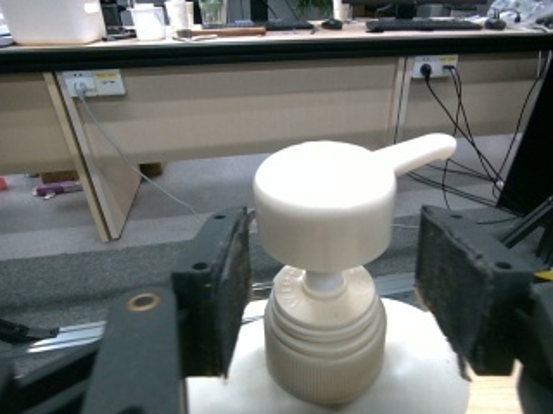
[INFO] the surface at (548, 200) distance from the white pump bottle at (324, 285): 56.2 inches
